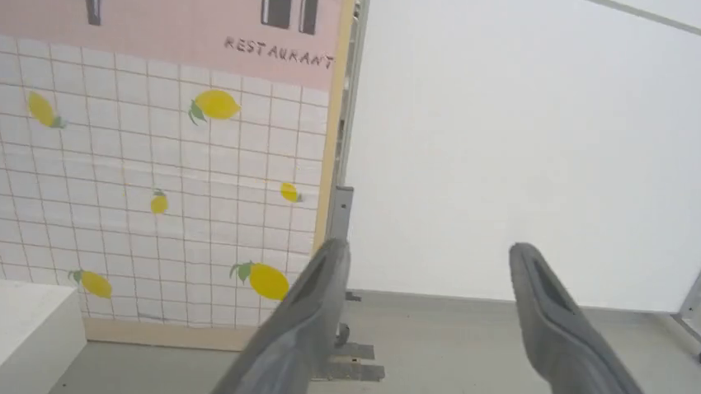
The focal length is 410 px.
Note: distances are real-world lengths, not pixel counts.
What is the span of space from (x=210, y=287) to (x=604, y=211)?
0.986 meters

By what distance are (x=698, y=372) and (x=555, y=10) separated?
3.503ft

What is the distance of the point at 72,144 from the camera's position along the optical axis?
782 millimetres

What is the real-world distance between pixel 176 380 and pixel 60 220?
38.6cm

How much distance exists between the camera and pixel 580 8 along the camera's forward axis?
82.4cm

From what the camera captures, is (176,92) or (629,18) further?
(629,18)

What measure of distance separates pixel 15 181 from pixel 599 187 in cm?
125.7

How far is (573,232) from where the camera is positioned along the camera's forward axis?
102.8 cm

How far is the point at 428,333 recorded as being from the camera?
1.074m

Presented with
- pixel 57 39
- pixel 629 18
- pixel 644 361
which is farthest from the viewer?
pixel 644 361

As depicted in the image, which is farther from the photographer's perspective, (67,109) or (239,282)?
(239,282)

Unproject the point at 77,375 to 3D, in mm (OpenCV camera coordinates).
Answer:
(-548, 361, 878)

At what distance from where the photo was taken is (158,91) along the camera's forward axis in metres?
0.745

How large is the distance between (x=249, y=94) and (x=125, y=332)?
0.598m

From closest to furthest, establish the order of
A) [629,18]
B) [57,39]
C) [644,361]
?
[57,39]
[629,18]
[644,361]

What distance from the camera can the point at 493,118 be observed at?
0.920 m

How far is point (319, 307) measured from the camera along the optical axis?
0.085m

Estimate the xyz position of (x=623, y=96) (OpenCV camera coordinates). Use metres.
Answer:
(0.647, -0.243, 0.887)

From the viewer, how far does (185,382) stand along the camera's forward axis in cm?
87.8

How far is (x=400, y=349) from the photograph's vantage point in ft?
3.310

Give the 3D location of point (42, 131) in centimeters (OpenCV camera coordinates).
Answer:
(-52.5, -11.1, 77.4)

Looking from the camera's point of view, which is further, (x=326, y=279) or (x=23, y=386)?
(x=23, y=386)

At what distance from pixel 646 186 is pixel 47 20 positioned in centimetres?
130.4
